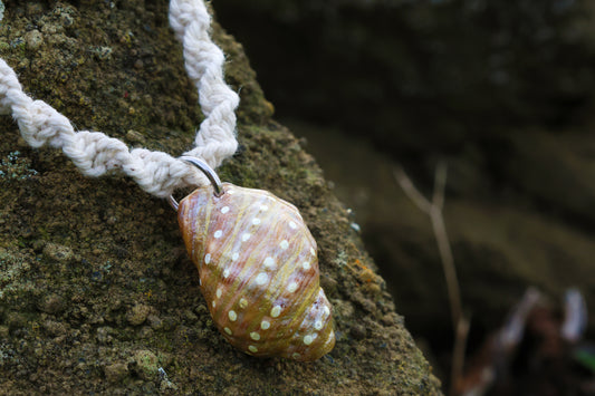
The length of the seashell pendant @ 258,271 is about 3.4 centimeters.
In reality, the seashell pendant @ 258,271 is 1.8 centimeters wide.
